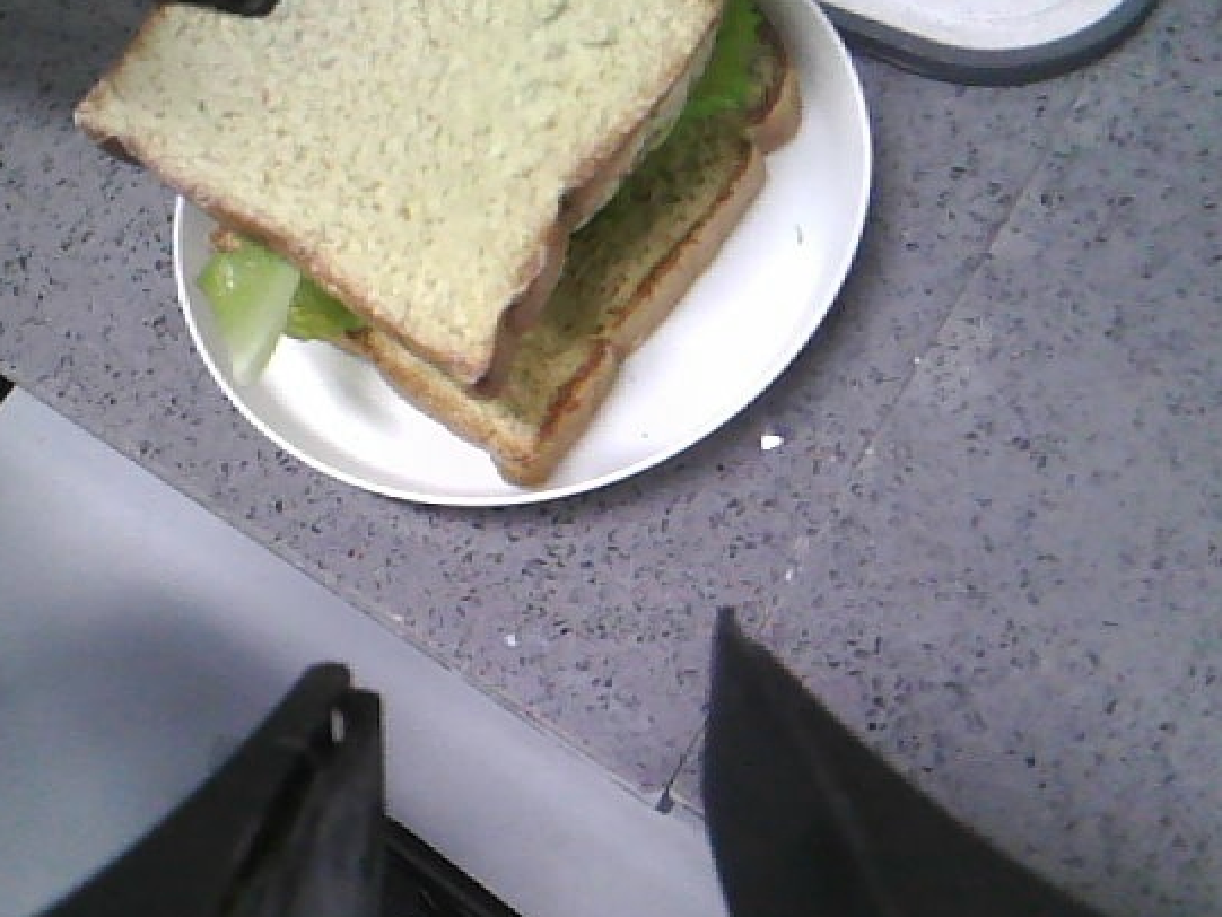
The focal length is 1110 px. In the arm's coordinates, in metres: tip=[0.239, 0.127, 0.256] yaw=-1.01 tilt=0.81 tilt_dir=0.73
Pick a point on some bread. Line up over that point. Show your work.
Bread: pixel (412, 100)
Going straight down, the gripper lands at: (659, 848)
Offset right in the image ≈ -0.036 m
Offset up in the image ≈ 0.146 m
Image right, in the arm's axes = (cos(yaw), sin(yaw)) = (cos(-1.01), sin(-1.01)) = (0.532, -0.847)
Image up, in the arm's axes = (-sin(yaw), cos(yaw)) = (0.847, 0.532)
Move = offset right * image right + offset up * image up = -0.036 * (0.532, -0.847) + 0.146 * (0.847, 0.532) = (0.105, 0.108) m
New position = tip + move = (0.239, 0.127) + (0.105, 0.108) = (0.344, 0.235) m
Length of the move = sqrt(0.105^2 + 0.108^2) = 0.151 m
Lined up before moving (within 0.02 m)? 0.151 >= 0.02, so no
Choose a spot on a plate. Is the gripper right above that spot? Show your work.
Plate: pixel (748, 301)
Going straight down, the gripper lands at: (659, 848)
Offset right in the image ≈ 0.033 m
Offset up in the image ≈ 0.127 m
Image right, in the arm's axes = (cos(yaw), sin(yaw)) = (cos(-1.01), sin(-1.01)) = (0.532, -0.847)
Image up, in the arm's axes = (-sin(yaw), cos(yaw)) = (0.847, 0.532)
Move = offset right * image right + offset up * image up = 0.033 * (0.532, -0.847) + 0.127 * (0.847, 0.532) = (0.125, 0.040) m
New position = tip + move = (0.239, 0.127) + (0.125, 0.040) = (0.364, 0.167) m
Length of the move = sqrt(0.125^2 + 0.040^2) = 0.131 m
Lined up (within 0.02 m)? 0.131 >= 0.02, so no
